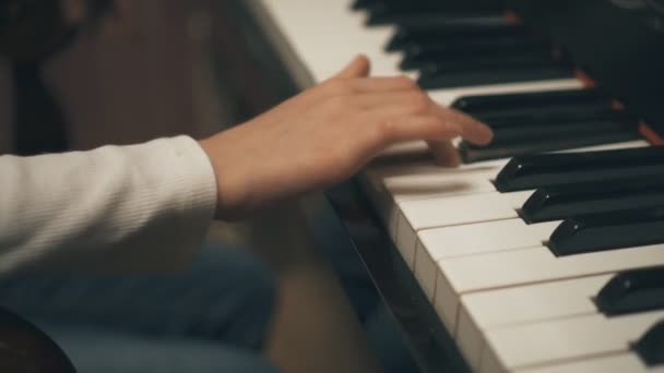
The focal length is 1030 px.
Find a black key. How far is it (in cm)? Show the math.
Pixel: (542, 145)
Edges: (461, 154), (638, 134)
Size in pixels = sqrt((638 - 461)^2 + (154 - 134)^2) = 178 px
Actual size: about 9.3 cm
Depth = focal length * actual size / size in pixels = 1030 * 9.3 / 178 = 53.8 cm
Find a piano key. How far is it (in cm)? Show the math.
Pixel: (442, 197)
Edges: (379, 208), (645, 143)
Size in pixels = sqrt((645 - 379)^2 + (208 - 143)^2) = 274 px
Actual size: about 13.1 cm
Depth = focal length * actual size / size in pixels = 1030 * 13.1 / 274 = 49.2 cm
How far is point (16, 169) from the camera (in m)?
0.473
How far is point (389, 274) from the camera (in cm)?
48.4
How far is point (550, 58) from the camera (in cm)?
63.5
